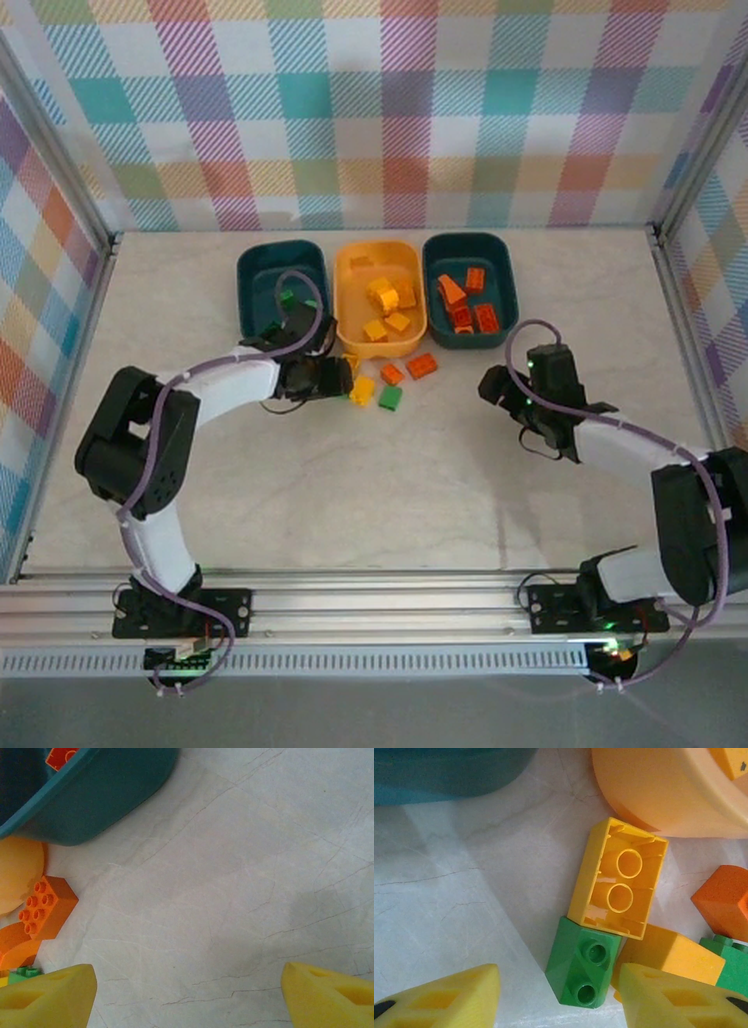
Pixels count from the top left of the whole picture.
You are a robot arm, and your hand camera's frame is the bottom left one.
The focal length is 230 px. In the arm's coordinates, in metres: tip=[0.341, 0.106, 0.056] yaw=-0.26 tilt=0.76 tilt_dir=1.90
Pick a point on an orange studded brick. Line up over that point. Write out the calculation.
Orange studded brick: at (46, 907)
Going straight down, the gripper lands at: (224, 959)
Error right in the image ≈ -0.143 m
Error up in the image ≈ 0.035 m
Image right, in the arm's axes = (cos(yaw), sin(yaw)) = (cos(-0.26), sin(-0.26)) = (0.966, -0.257)
Image up, in the arm's axes = (-sin(yaw), cos(yaw)) = (0.257, 0.966)
Move = error right × image right + error up × image up = -0.143 × (0.966, -0.257) + 0.035 × (0.257, 0.966) = (-0.129, 0.071) m
Target = tip + move = (0.341, 0.106) + (-0.129, 0.071) = (0.212, 0.177) m
Distance to move = √((-0.129)² + 0.071²) = 0.147 m
Already lined up (within 0.02 m)? 0.147 ≥ 0.02, so no
